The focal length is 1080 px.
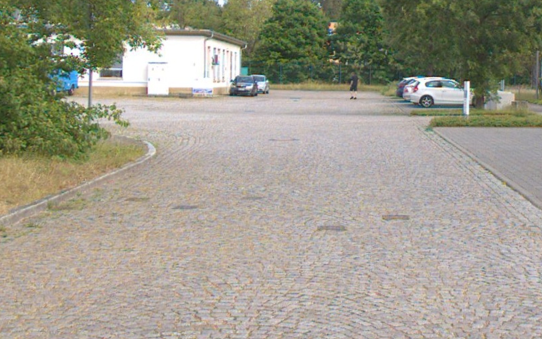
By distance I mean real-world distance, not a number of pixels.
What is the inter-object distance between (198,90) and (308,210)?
193 ft

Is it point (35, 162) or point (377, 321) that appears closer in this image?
point (377, 321)

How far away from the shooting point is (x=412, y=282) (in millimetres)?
8601

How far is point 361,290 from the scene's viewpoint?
826 centimetres

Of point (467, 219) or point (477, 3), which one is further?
point (477, 3)

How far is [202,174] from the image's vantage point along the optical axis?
17814mm

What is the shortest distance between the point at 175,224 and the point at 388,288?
4.06 meters

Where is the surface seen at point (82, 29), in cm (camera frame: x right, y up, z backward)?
(-286, 204, -1673)

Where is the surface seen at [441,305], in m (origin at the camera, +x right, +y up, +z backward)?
(1.21, -0.92, -7.67)

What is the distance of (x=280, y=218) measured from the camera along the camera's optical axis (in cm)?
1239

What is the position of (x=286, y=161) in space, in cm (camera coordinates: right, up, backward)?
(28, 15, -2058)

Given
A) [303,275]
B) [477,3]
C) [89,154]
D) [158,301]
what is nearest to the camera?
[158,301]

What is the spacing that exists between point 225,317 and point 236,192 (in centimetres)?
769

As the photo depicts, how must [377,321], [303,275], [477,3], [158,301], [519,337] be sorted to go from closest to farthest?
[519,337]
[377,321]
[158,301]
[303,275]
[477,3]

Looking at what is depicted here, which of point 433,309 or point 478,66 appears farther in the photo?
point 478,66

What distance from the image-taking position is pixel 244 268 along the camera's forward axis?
9.25 meters

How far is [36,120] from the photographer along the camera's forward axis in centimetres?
1631

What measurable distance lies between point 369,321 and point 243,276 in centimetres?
187

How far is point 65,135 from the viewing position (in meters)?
17.9

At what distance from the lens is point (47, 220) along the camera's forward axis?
1256 centimetres

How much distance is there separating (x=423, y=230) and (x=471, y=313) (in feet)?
13.5

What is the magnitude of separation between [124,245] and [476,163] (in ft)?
37.1

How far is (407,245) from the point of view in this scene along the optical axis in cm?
1037
